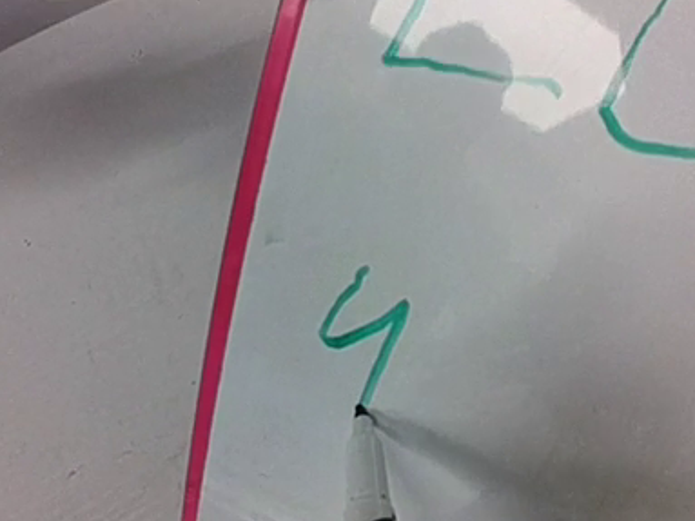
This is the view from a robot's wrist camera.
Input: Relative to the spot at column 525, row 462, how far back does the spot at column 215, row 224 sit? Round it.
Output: Depth-wise, the spot at column 215, row 224 exceeds the spot at column 525, row 462 by 22 centimeters.
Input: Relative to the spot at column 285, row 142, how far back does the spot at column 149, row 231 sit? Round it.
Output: Depth-wise, the spot at column 149, row 231 exceeds the spot at column 285, row 142 by 21 centimeters.
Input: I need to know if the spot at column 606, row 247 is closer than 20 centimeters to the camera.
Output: Yes
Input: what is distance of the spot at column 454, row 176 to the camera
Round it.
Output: Looking through the camera, the spot at column 454, row 176 is about 12 centimeters away.
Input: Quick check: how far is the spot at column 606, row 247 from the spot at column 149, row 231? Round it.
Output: The distance of the spot at column 606, row 247 from the spot at column 149, row 231 is about 28 centimeters.
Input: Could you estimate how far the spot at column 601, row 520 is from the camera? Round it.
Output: The spot at column 601, row 520 is at a depth of 12 centimeters.
